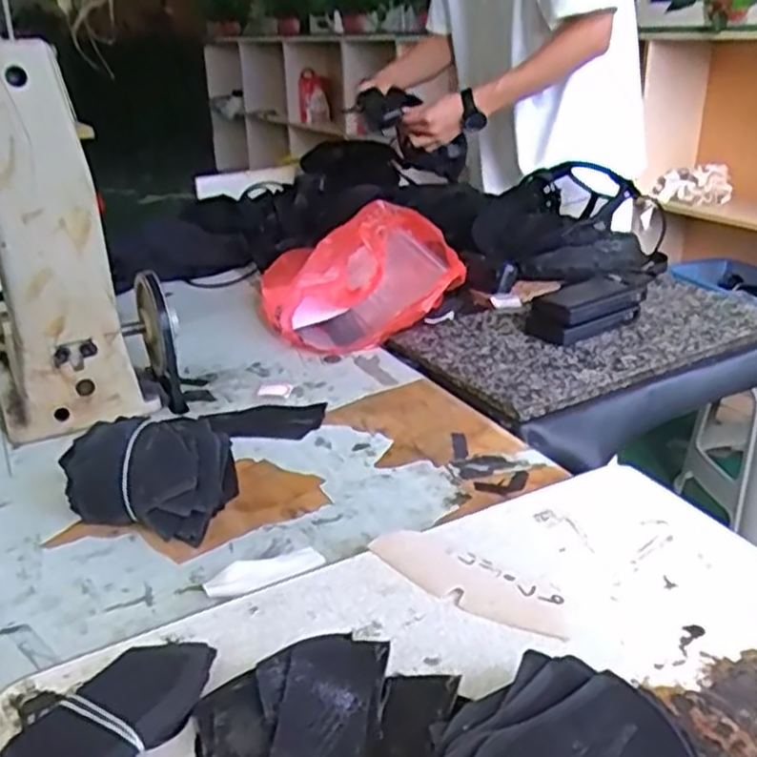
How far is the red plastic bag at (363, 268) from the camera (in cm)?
113.8
